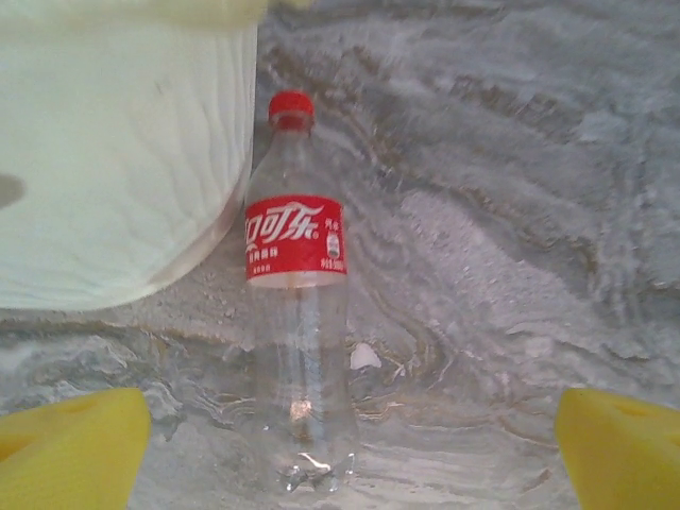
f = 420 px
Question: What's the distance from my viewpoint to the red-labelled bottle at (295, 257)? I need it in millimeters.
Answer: 237 millimeters.

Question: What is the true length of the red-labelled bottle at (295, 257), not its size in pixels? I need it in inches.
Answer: 10.0 inches.

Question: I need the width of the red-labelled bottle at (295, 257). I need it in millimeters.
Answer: Best guess: 68 millimeters.

